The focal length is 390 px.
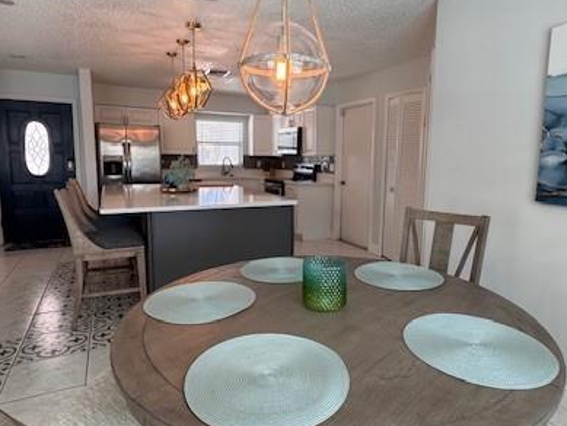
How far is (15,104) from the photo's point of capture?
5385mm

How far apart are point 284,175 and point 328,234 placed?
1648 millimetres

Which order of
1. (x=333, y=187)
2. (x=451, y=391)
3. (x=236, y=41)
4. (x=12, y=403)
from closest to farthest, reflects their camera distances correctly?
1. (x=451, y=391)
2. (x=12, y=403)
3. (x=236, y=41)
4. (x=333, y=187)

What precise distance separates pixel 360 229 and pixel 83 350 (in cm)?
360

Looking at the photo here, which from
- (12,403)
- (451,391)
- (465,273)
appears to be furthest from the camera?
(465,273)

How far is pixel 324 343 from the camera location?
101 centimetres

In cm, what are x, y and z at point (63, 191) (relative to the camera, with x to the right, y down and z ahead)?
(-166, -17, 305)

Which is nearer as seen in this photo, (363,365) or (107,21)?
(363,365)

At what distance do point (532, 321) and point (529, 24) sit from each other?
1.66m

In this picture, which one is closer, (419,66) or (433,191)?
(433,191)

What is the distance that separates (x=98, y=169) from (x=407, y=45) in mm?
4318

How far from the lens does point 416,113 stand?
413cm

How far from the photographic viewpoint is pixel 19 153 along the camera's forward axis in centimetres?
552

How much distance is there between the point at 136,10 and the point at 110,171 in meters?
3.08

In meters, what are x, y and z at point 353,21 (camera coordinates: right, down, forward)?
(0.57, -1.54, 3.04)

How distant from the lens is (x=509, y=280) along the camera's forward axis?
7.04 ft

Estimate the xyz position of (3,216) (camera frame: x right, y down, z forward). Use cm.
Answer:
(-380, 4, 554)

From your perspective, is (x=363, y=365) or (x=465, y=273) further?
(x=465, y=273)

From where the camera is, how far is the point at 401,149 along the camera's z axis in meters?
4.37

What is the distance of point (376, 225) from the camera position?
493 cm

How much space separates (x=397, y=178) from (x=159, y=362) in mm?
3973

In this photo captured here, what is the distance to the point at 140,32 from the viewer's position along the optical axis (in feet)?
11.3

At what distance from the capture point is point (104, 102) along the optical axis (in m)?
6.03
